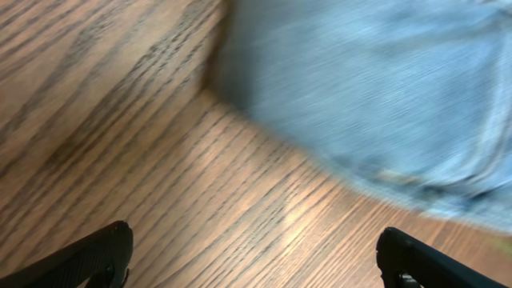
What is the lateral distance, with direction, from the gripper tips to the denim at pixel (372, 78) (millimetres)? A rough figure will do. Say it as you would aloud.
Right seventy-six millimetres.

Suppose you drive the end effector forward by 200 millimetres. Would you still come up short of the denim at pixel (372, 78)?
No.

Is the denim at pixel (372, 78) higher or lower than the gripper's aim point in the wrist camera, and by what distance (millimetres)? A rough figure will do. Say it as you would aloud.
Up thirty-seven millimetres.

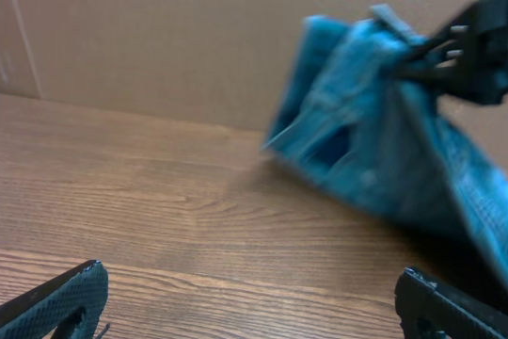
What is the lateral distance, with direction, from the gripper tips to the denim at pixel (362, 136) (millimetres)? A rough figure will do. Say it as you would aloud.
Right one hundred twenty-six millimetres.

Suppose you drive the end effector forward by 100 millimetres. Would you still come up short of the denim at pixel (362, 136)?
Yes.

